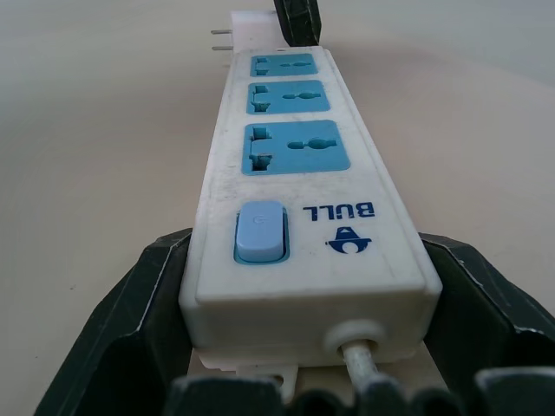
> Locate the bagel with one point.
not in frame
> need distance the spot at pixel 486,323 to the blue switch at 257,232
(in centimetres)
4.7
